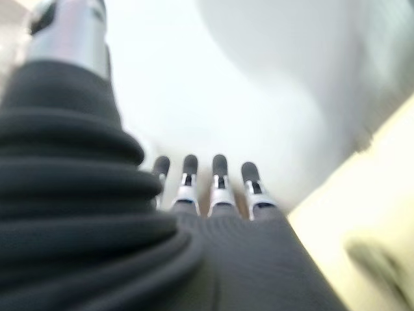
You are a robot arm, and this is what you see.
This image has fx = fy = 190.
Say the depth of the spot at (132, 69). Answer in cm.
~30 centimetres.
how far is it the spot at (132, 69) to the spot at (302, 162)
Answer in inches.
~11 inches.
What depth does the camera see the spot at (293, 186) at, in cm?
~29 centimetres.
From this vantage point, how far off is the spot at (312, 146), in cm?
~26 centimetres.
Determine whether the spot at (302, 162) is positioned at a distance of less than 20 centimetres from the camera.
No.
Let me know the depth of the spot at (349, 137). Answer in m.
~0.33 metres.
